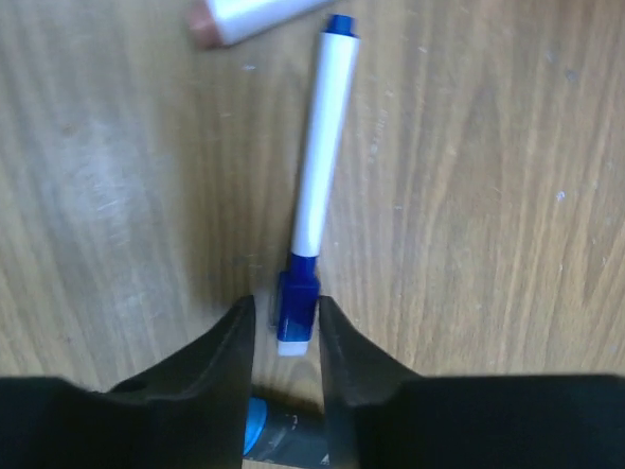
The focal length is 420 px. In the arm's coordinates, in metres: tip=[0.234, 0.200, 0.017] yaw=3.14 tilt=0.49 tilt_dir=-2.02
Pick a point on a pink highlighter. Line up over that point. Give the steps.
Pink highlighter: pixel (220, 19)
Going straight down, the gripper lands at: (285, 305)
Gap right in the image ≈ -0.014 m
Gap up in the image ≈ 0.090 m
Image right, in the arm's axes = (cos(yaw), sin(yaw)) = (cos(3.14), sin(3.14)) = (-1.000, 0.002)
Image up, in the arm's axes = (-sin(yaw), cos(yaw)) = (-0.002, -1.000)
Move = gap right * image right + gap up * image up = -0.014 * (-1.000, 0.002) + 0.090 * (-0.002, -1.000) = (0.014, -0.090) m
Goal = tip + move = (0.234, 0.200) + (0.014, -0.090) = (0.248, 0.110) m
Length of the move = sqrt(0.014^2 + (-0.090)^2) = 0.091 m
Lined up to begin with (within 0.02 m)? 0.091 >= 0.02, so no
